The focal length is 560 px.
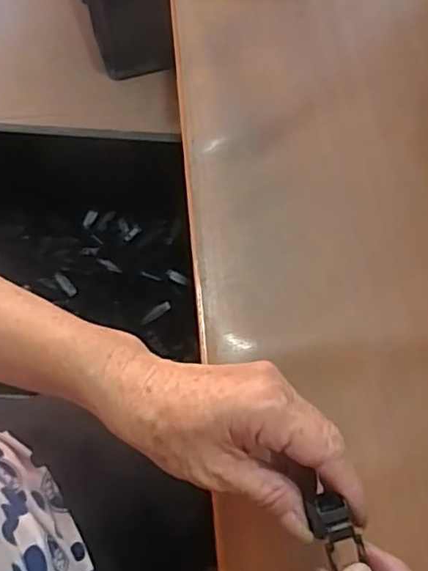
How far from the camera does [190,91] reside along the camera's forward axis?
19.61 inches

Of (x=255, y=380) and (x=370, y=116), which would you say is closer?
(x=255, y=380)

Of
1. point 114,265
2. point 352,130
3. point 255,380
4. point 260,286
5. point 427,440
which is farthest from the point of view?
point 114,265

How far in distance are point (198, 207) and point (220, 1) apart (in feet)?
0.827

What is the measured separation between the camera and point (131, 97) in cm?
130.1

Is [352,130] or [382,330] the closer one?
[382,330]

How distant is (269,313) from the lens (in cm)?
42.3

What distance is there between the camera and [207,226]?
0.447 meters

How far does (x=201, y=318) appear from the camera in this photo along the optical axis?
41.6 centimetres

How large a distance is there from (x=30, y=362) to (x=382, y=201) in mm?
306

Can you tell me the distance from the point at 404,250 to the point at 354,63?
20.8 cm

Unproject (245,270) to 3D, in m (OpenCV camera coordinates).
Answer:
(0.026, -0.014, 0.436)

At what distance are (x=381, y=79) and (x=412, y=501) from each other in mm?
367

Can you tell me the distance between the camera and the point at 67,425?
0.498m

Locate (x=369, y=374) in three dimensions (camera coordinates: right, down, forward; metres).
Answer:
(0.112, 0.061, 0.403)

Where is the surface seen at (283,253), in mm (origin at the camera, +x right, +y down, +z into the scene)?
(56, -27, 443)

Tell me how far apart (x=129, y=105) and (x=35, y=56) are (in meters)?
0.295

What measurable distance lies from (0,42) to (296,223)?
1252 millimetres

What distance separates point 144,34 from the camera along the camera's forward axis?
1209mm

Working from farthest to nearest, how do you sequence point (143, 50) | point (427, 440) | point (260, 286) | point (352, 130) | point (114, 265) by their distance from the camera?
point (143, 50) > point (114, 265) > point (352, 130) > point (260, 286) > point (427, 440)

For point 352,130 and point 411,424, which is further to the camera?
point 352,130

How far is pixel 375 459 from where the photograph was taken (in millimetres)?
379

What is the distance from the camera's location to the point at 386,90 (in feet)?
1.663
